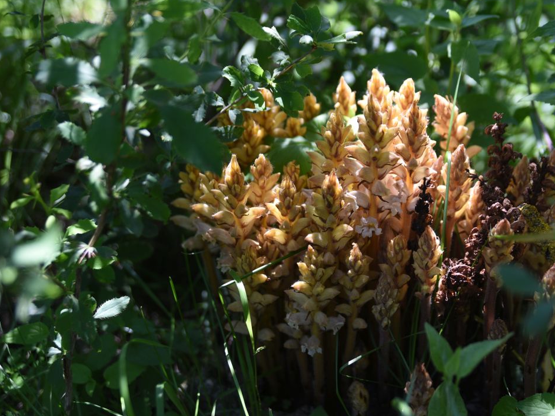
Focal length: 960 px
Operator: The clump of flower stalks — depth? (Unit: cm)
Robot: Roughly 97.9 cm
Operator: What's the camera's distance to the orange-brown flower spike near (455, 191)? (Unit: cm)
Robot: Roughly 96.7 cm
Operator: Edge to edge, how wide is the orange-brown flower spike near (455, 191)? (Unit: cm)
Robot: Roughly 3.1 cm
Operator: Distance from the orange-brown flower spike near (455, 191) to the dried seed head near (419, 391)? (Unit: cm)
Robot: Roughly 22.0 cm
